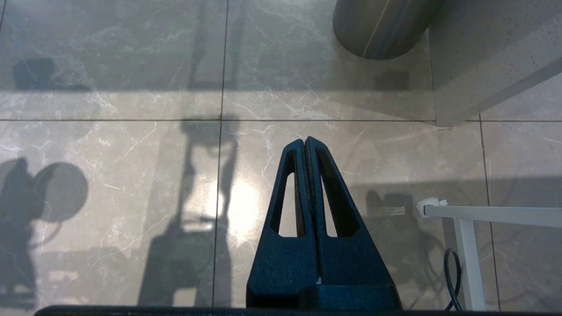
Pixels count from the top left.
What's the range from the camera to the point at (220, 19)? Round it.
70 centimeters
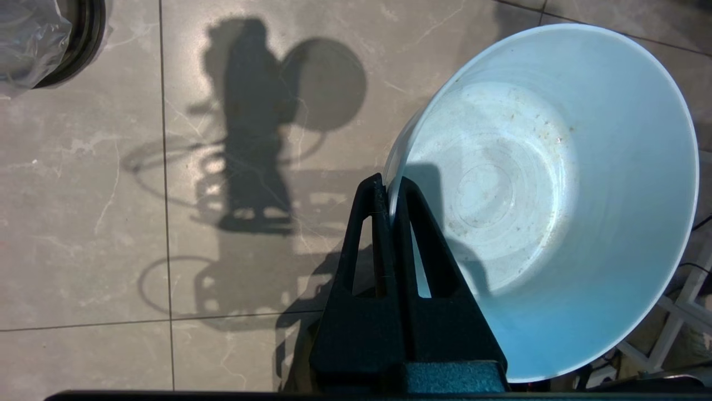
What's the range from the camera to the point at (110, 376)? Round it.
64 centimeters
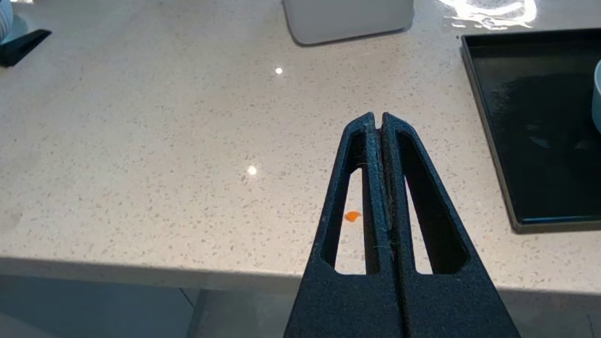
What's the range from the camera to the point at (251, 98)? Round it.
49 centimeters
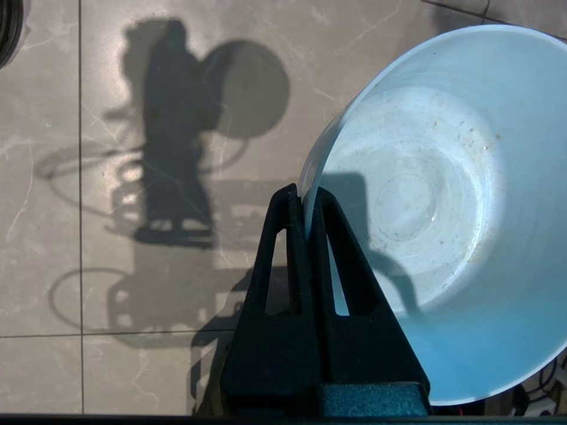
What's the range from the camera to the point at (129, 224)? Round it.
58 centimeters
